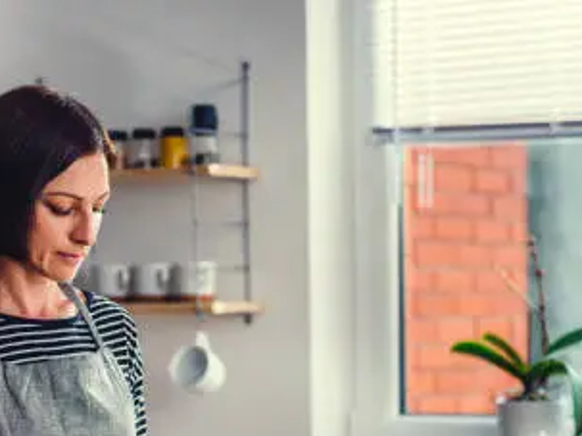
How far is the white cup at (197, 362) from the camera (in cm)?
416.0
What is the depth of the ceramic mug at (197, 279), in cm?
416.0
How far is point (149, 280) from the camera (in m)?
4.223
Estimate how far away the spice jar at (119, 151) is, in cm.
428.9
